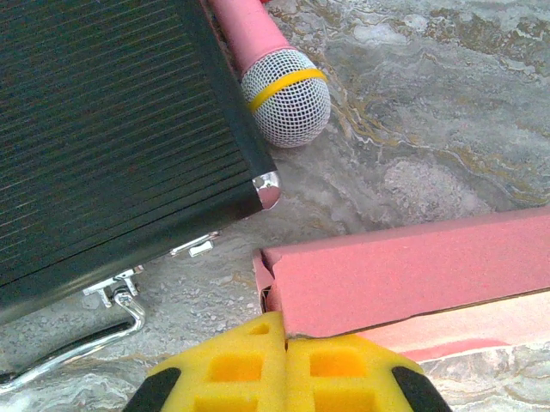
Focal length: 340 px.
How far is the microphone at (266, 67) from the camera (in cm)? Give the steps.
Physical size: about 3.7 cm
Edge pixels: (242, 77), (304, 54)
Size in the image = sqrt((304 - 242)^2 + (77 - 54)^2) = 66 px
Depth = focal length * physical size / size in the image = 340 * 3.7 / 66 = 19.1 cm
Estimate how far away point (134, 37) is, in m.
0.156
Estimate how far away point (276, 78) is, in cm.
17.9
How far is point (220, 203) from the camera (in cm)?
15.7
